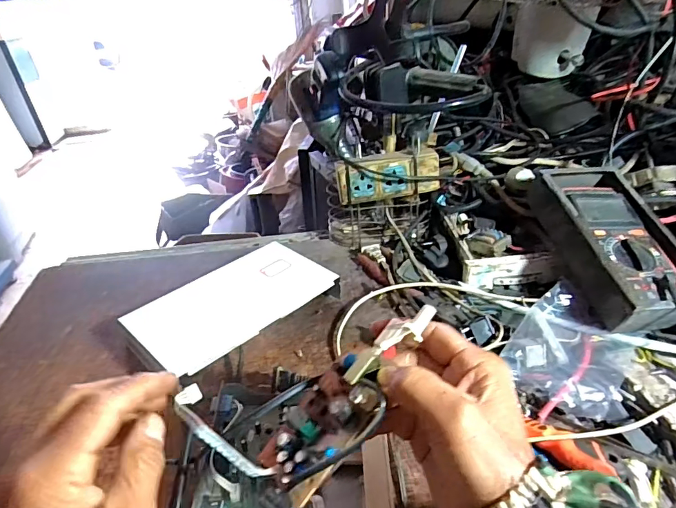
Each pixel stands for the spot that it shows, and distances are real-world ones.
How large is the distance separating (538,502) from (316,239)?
21.27 inches

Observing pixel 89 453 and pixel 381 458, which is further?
pixel 381 458

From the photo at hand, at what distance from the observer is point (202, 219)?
2.291 m

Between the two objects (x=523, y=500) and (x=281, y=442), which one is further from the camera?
(x=281, y=442)

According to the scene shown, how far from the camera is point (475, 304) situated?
1.798 ft

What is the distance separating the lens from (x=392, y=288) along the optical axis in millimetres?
573

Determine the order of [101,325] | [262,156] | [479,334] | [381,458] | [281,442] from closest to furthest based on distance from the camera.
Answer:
[281,442] < [381,458] < [479,334] < [101,325] < [262,156]

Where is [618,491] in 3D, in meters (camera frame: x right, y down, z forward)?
(0.147, 0.124, 0.238)

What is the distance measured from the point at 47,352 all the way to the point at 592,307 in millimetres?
606

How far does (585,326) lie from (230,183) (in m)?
2.418

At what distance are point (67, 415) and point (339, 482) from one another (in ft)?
0.700

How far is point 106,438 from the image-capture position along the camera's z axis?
0.782 feet

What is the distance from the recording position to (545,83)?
84.0 centimetres

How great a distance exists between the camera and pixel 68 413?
24.9 cm

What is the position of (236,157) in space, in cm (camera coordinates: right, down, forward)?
(-60.9, -57.9, 274.5)

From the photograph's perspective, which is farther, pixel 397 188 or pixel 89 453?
pixel 397 188

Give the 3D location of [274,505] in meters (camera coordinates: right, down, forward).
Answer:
(-0.035, 0.139, 0.253)

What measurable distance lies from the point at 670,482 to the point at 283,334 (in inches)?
14.93

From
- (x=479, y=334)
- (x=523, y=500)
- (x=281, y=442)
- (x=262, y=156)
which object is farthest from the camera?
(x=262, y=156)

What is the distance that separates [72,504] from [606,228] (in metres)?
0.561

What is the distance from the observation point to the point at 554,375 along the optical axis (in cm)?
44.0

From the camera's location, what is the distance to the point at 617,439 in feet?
1.279

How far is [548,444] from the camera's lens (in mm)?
382
